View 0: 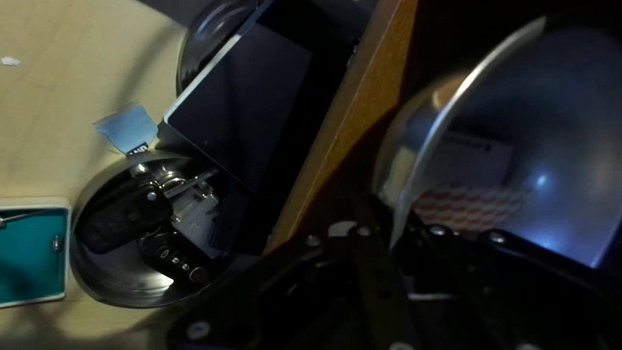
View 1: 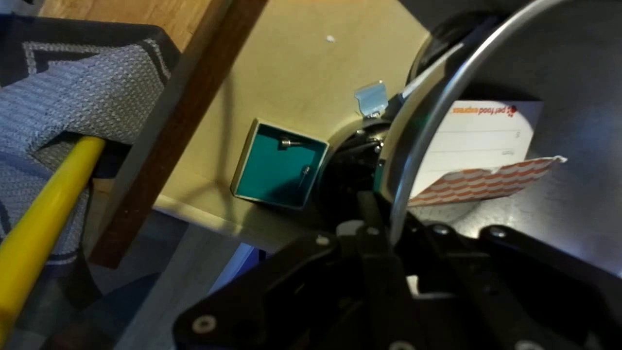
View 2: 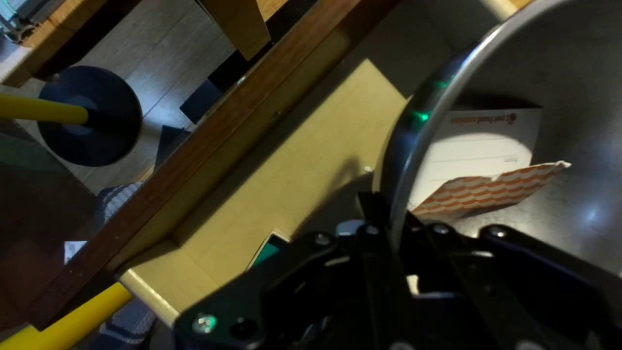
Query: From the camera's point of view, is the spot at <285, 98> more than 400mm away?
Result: No
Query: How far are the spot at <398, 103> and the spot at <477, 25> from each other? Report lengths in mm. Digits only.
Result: 81
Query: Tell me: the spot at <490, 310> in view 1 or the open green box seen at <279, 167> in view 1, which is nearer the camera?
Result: spot at <490, 310> in view 1
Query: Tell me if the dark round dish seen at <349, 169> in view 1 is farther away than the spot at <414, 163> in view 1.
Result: Yes
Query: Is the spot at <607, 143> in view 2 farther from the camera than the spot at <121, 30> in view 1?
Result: No
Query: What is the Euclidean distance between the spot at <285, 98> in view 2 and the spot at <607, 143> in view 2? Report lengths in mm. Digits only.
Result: 184
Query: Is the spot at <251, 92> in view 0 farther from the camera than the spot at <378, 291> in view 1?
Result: Yes
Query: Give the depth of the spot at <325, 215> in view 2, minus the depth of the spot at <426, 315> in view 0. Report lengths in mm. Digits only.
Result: 216
